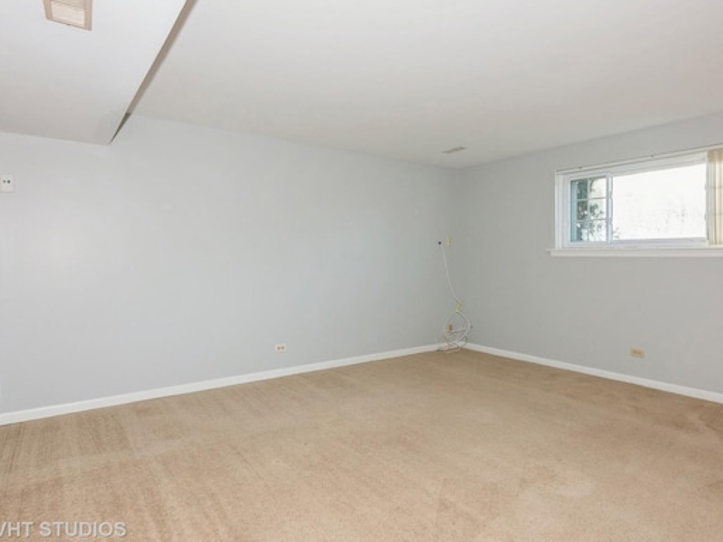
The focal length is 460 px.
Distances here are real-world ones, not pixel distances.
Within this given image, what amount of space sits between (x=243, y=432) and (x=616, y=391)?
10.8 feet

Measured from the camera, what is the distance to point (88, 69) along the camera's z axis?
234 centimetres

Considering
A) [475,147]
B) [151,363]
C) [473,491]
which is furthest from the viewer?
[475,147]

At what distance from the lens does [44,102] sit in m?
2.81

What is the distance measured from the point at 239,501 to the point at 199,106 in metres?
2.97

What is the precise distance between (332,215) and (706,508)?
401 cm

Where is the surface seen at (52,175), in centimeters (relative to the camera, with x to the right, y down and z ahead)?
(-245, -76, 369)

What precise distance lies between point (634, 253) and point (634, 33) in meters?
2.53

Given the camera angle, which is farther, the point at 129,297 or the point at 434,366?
the point at 434,366

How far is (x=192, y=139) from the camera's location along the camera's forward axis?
4.28 metres

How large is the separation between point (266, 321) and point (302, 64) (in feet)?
8.70

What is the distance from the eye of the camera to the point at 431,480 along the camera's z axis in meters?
2.56

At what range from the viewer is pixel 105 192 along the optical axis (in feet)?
12.8

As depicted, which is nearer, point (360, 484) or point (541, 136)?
point (360, 484)

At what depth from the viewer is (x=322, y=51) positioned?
274 centimetres

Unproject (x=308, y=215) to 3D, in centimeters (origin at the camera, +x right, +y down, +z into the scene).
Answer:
(-57, -61, 499)

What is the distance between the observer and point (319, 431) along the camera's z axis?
3316mm

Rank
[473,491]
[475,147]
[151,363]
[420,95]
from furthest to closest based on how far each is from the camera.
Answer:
1. [475,147]
2. [151,363]
3. [420,95]
4. [473,491]

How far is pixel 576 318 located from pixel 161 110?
15.0 feet

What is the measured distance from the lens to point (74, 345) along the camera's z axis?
150 inches

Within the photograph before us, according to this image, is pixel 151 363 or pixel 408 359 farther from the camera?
pixel 408 359

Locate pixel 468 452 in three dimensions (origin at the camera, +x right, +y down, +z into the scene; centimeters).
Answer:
(68, 115, 291)

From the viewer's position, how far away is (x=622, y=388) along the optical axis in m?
4.23
